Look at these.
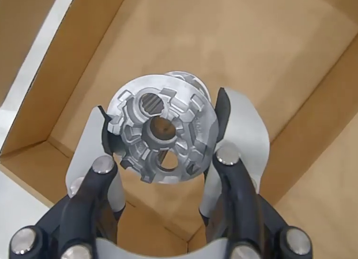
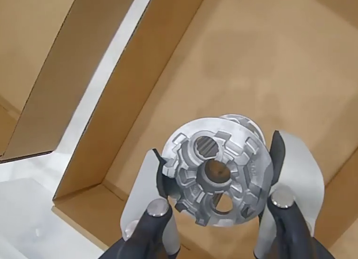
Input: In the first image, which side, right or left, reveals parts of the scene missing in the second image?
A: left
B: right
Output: B
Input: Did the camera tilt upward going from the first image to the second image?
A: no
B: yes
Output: B
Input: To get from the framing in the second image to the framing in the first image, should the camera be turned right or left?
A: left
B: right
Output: B
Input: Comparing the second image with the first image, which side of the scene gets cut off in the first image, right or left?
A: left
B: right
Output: A
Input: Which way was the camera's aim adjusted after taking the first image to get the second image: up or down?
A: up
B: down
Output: A
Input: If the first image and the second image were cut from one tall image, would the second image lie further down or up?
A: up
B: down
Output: A
